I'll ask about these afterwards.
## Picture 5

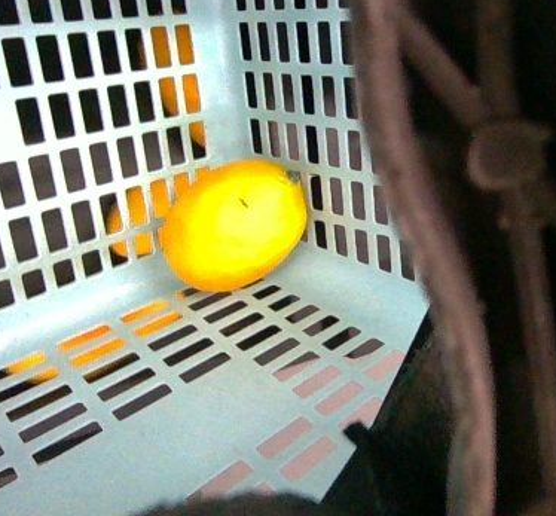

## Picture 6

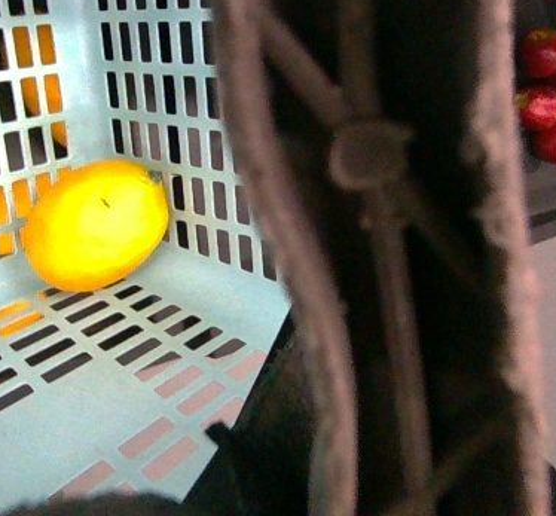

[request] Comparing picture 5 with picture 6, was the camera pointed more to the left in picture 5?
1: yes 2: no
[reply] 1
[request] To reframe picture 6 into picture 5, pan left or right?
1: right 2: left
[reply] 2
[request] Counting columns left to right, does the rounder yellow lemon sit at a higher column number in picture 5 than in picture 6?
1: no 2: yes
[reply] 2
